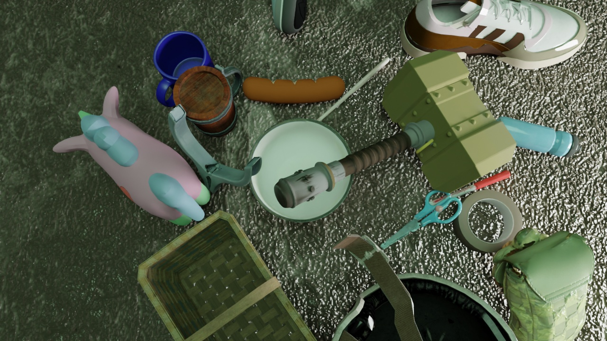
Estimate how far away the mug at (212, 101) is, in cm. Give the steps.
Endpoints: (207, 66), (207, 134)
Real span ≈ 10.5 cm
Span in pixels = 134 − 66 = 68 px
Focal length ≈ 440 px
Depth = focal length × real span ÷ span in pixels = 440 × 10.5 ÷ 68 = 67.9 cm
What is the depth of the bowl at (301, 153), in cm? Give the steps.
Endpoints: (301, 118), (301, 222)
Real span ≈ 15.6 cm
Span in pixels = 222 − 118 = 104 px
Depth = focal length × real span ÷ span in pixels = 440 × 15.6 ÷ 104 = 66.0 cm
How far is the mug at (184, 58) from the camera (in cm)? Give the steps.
Endpoints: (156, 95), (205, 45)
Real span ≈ 11.0 cm
Span in pixels = √((205 − 156)² + (95 − 45)²) = 70 px
Depth = focal length × real span ÷ span in pixels = 440 × 11.0 ÷ 70 = 69.1 cm
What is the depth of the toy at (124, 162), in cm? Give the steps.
Endpoints: (79, 112), (203, 205)
Real span ≈ 21.9 cm
Span in pixels = √((203 − 79)² + (205 − 112)²) = 155 px
Depth = focal length × real span ÷ span in pixels = 440 × 21.9 ÷ 155 = 62.2 cm
